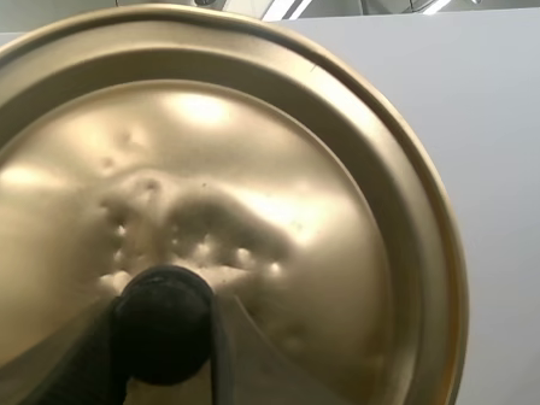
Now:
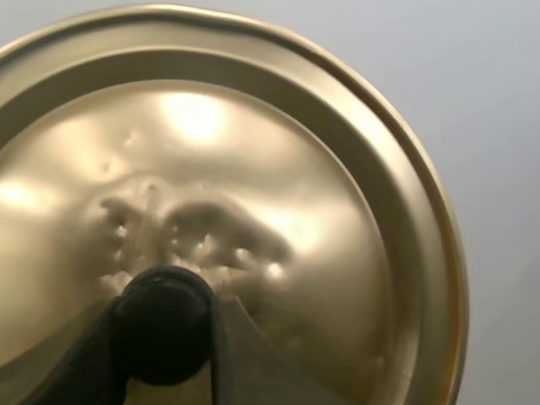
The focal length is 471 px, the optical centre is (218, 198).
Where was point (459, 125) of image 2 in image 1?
[468, 203]
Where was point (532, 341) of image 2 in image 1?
out of view
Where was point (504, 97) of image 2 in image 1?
[510, 176]
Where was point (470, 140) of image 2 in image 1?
[479, 217]
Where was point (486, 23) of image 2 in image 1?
[491, 107]
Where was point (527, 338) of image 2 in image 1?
out of view
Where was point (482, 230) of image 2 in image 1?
[493, 308]
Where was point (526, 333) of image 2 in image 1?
out of view
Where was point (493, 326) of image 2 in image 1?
out of view
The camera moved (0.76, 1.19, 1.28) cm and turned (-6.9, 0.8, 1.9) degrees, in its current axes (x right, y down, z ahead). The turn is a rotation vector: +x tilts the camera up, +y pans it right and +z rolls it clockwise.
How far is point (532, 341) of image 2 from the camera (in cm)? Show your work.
Same point in image 1: out of view, so can't triangulate
Depth ~ 49.7 cm
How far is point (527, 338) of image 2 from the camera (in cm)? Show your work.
Same point in image 1: out of view, so can't triangulate
Depth ~ 49.6 cm
